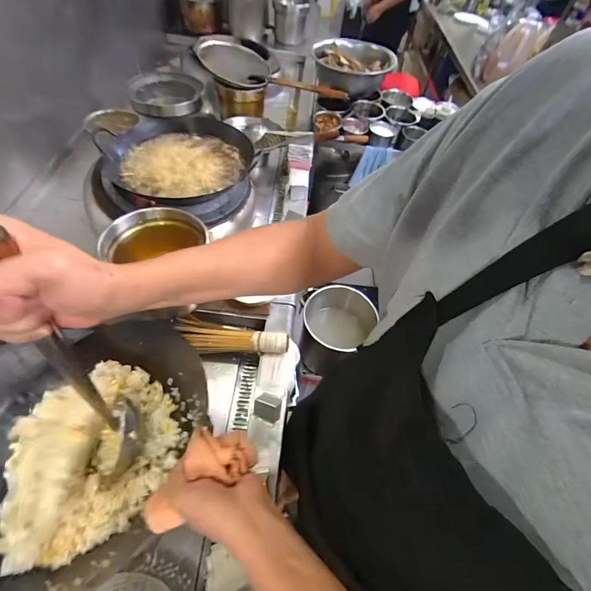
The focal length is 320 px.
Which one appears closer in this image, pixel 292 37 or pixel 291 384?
pixel 291 384

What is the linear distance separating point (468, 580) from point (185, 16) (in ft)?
8.07

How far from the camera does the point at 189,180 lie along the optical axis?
961 mm

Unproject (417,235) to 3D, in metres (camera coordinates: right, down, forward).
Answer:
(0.111, -0.055, 0.291)

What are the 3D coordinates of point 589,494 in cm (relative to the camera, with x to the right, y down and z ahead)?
(13.4, 9.1, 14.5)

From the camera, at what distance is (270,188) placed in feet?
3.93

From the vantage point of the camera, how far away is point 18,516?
1.557 feet

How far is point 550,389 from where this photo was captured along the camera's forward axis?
0.16 meters

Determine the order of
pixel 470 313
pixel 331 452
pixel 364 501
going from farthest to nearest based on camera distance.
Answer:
pixel 331 452, pixel 364 501, pixel 470 313

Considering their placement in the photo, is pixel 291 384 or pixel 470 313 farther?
pixel 291 384

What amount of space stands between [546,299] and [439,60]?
8.446 feet

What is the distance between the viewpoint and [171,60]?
1.79 m

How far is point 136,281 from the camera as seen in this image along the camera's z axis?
10.99 inches

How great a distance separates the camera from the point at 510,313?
0.18 metres

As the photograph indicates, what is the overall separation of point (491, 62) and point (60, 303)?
2.10m

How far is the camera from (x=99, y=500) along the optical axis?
496 millimetres

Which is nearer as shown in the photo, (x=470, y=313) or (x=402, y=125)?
(x=470, y=313)

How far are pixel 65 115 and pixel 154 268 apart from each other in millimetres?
1266

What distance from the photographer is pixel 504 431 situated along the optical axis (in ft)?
0.60

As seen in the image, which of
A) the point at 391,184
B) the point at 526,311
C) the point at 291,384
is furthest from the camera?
the point at 291,384

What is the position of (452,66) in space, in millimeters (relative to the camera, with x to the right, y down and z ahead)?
(1019, -1482, 2065)

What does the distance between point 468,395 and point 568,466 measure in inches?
2.32

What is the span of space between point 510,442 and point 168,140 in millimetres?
1170
